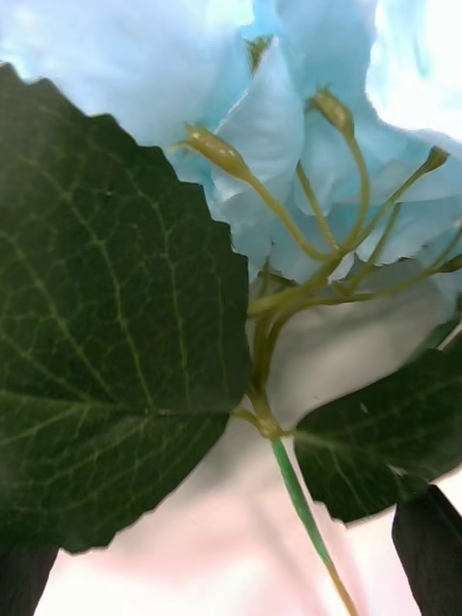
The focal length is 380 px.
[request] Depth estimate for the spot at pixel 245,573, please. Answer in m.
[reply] I'd estimate 0.129 metres.
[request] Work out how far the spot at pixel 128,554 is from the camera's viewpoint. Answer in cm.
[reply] Looks like 12.4 centimetres.
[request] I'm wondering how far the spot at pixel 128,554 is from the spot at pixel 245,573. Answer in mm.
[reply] I'd say 41 millimetres.
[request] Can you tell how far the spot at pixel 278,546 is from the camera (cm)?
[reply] Somewhere near 13.0 centimetres.
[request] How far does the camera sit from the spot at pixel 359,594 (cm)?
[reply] The spot at pixel 359,594 sits about 13.5 centimetres away.
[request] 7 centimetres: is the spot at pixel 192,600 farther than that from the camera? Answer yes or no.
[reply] yes
